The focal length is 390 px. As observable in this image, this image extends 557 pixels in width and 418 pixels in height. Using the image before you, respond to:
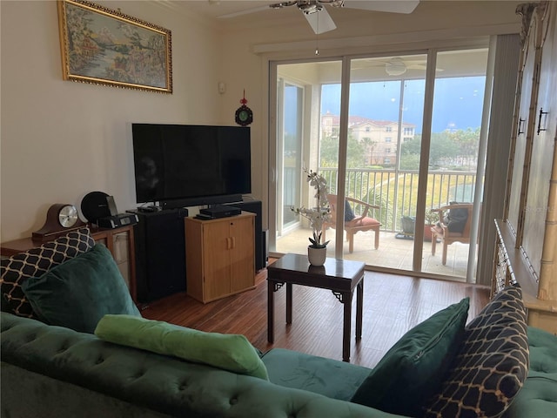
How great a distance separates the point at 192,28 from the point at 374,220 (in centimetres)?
285

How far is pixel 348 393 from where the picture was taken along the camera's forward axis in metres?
1.54

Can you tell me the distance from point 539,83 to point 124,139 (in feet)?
10.2

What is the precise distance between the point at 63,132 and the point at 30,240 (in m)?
0.82

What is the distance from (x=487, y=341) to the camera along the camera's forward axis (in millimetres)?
1089

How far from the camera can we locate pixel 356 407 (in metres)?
0.97

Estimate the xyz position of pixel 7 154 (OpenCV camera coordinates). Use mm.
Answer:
(-1740, -349, 2535)

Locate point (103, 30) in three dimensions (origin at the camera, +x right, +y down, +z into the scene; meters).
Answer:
(-1.38, -1.40, 3.10)

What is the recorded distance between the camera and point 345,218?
14.8 ft

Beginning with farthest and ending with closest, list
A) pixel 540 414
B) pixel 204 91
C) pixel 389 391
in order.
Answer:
pixel 204 91 > pixel 389 391 > pixel 540 414

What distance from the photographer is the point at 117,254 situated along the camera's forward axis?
10.3ft

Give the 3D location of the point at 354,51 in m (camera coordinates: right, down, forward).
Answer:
(0.79, -1.62, 4.08)

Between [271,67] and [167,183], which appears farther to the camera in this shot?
[271,67]

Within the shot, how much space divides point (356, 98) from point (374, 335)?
253 cm

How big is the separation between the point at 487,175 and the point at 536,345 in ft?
8.54

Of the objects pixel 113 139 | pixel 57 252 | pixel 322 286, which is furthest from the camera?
pixel 113 139

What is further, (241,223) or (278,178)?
(278,178)

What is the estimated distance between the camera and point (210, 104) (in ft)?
14.9

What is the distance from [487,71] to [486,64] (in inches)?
5.9

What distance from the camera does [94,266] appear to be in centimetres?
179

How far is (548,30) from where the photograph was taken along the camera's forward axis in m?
2.16

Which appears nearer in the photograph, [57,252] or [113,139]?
[57,252]

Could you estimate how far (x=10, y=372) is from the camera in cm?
125
